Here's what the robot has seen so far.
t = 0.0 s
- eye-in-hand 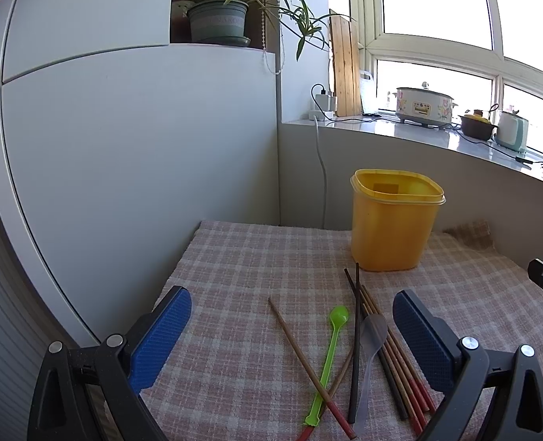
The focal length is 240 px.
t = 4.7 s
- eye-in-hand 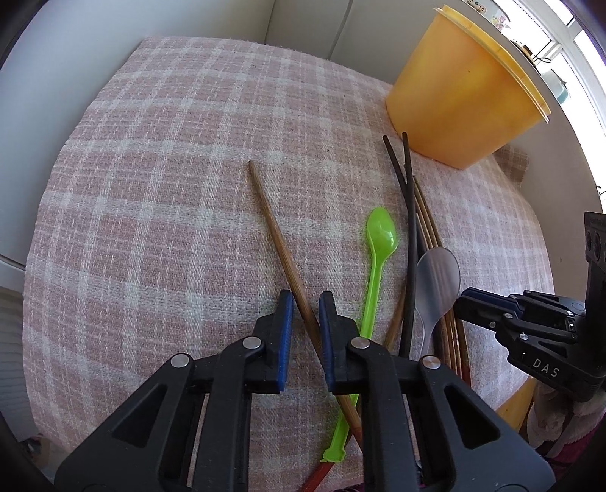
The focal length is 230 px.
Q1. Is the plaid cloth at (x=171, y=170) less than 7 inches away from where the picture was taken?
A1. Yes.

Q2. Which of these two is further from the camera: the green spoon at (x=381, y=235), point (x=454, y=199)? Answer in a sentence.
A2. I think point (x=454, y=199).

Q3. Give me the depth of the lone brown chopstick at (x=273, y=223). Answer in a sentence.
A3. I'd estimate 5.1 inches.

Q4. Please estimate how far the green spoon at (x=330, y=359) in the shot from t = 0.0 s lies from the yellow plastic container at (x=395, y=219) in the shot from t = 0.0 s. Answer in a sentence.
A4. It comes to 7.9 inches.

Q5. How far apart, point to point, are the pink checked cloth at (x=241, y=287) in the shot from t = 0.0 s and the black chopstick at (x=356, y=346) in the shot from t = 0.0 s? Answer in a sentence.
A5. They're about 7.2 inches apart.

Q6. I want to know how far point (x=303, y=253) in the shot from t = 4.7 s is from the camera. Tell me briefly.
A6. Around 5.1 inches.

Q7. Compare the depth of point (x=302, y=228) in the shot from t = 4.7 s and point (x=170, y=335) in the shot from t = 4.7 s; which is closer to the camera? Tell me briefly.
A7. Closer: point (x=170, y=335) in the shot from t = 4.7 s

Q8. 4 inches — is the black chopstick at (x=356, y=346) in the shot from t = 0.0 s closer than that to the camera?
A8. No.

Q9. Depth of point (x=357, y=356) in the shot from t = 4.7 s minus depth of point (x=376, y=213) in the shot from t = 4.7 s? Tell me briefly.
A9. Something like -3.2 inches.

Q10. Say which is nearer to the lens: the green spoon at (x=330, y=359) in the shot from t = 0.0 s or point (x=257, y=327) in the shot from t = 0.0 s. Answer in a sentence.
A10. The green spoon at (x=330, y=359) in the shot from t = 0.0 s is nearer the lens.

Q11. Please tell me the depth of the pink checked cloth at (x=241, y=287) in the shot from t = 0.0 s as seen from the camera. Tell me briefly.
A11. Around 13.8 inches.

